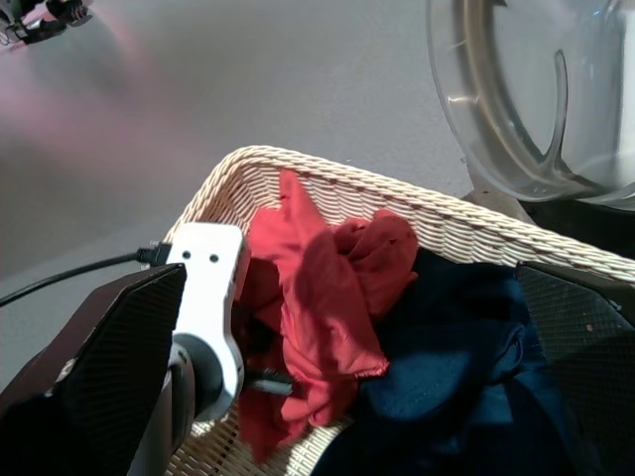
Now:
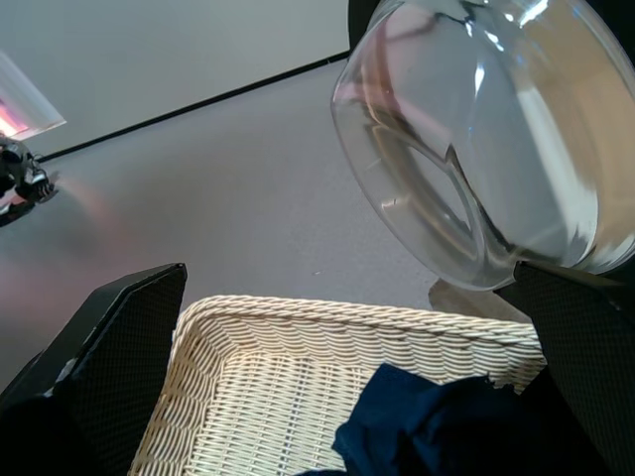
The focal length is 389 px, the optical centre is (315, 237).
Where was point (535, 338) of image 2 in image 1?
[571, 252]
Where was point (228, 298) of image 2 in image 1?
[277, 151]
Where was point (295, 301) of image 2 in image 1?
[343, 167]
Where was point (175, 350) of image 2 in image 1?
[217, 188]
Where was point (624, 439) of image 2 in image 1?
on the gripper
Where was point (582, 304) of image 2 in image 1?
on the gripper
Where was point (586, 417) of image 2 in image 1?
on the gripper
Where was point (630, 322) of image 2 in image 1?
on the gripper
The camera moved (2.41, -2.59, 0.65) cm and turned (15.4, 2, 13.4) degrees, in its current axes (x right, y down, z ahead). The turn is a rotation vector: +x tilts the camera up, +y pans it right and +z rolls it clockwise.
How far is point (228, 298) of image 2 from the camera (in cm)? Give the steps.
Same point in image 1: (277, 151)
Lens distortion: small
Corrected for the turn = (277, 151) rotated by (-15.4, -2, -13.4) degrees = (258, 268)
Parallax in x = 258 − 228 = 30 px
Pixels from centre = 258 − 315 = -57 px
Depth = (focal length × move right − pixels from centre × move ahead) / parallax = (389 × 2.41 − (-57) × 0.65) / 30 = (937.49 − (-37.05)) / 30 = 974.54 / 30 = 32.5 cm
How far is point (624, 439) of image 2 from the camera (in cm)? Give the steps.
Same point in image 1: it moves with the camera, so can't triangulate
Estimated depth ≈ 7.4 cm
